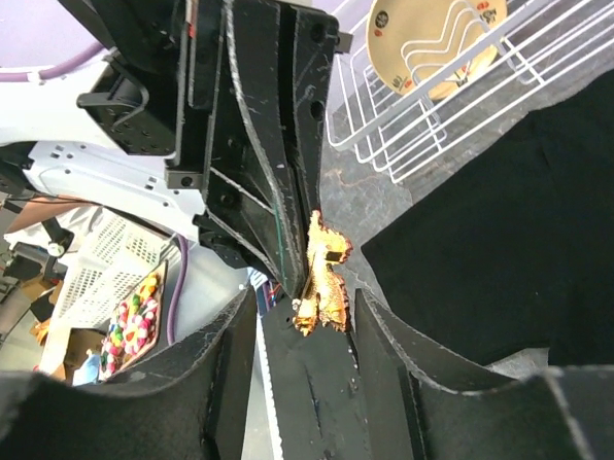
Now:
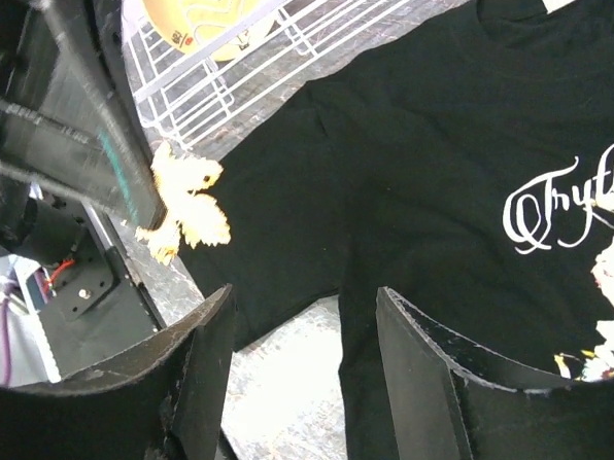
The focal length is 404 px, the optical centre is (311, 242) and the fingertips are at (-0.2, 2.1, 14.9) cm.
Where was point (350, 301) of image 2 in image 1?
[564, 356]
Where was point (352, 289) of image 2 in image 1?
[568, 344]
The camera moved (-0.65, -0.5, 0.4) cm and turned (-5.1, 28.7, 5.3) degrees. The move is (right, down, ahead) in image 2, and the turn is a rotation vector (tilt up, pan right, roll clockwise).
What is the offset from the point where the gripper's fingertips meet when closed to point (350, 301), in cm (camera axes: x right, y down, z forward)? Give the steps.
In image 1: (564, 356)
Lens distortion: small, but the parallax is too slight for a reliable depth
Depth ≈ 31.9 cm
Right of the camera = (x − centre x) × depth / focal length = (350 − 311) × 31.9 / 404 = 3.1 cm
Down from the camera = (y − centre y) × depth / focal length = (301 − 242) × 31.9 / 404 = 4.7 cm
From the fingertips = (right, down, depth) − fingertips = (3.1, 4.7, 31.9) − (-0.2, 2.1, 14.9) = (3.3, 2.6, 17.0) cm
Between the fingers? no
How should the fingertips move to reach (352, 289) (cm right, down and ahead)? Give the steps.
In image 1: (568, 344)
Lens distortion: small, but the parallax is too slight for a reliable depth
Depth ≈ 32.6 cm
Right of the camera = (x − centre x) × depth / focal length = (352 − 311) × 32.6 / 404 = 3.3 cm
Down from the camera = (y − centre y) × depth / focal length = (289 − 242) × 32.6 / 404 = 3.8 cm
From the fingertips = (right, down, depth) − fingertips = (3.3, 3.8, 32.6) − (-0.2, 2.1, 14.9) = (3.5, 1.7, 17.7) cm
Between the fingers? no
